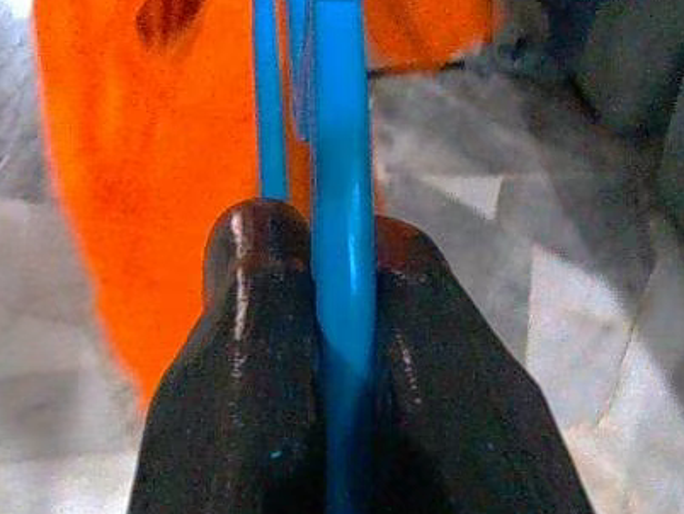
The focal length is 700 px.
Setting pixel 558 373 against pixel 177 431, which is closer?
pixel 177 431

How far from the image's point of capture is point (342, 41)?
77mm

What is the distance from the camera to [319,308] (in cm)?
7.1

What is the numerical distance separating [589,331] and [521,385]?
97.4cm

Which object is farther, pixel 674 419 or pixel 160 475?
pixel 674 419

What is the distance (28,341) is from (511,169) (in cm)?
80.9

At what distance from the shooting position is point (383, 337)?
0.069m

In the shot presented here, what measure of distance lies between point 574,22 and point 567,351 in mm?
439

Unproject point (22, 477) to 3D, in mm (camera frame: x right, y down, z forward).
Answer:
(-388, 268, 823)

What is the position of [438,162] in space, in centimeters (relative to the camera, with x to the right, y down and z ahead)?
(16.2, -16.2, 119.1)

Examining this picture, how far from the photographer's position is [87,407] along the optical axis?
880 mm

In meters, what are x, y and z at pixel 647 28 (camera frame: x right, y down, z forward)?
(0.428, -0.324, 0.992)

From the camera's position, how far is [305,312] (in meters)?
0.071

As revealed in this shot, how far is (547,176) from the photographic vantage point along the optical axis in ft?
3.856

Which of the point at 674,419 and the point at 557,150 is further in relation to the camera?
the point at 557,150

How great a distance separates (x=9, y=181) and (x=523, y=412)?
1.214 metres

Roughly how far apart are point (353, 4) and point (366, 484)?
0.051 meters

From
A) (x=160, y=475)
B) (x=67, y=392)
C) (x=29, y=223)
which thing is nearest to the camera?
(x=160, y=475)

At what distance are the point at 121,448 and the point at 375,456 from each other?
2.828 feet

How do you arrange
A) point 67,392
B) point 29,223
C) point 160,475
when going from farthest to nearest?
point 29,223 > point 67,392 > point 160,475

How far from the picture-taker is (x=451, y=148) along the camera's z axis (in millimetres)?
1213

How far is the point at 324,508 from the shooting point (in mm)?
61

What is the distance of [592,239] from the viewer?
108.8 centimetres
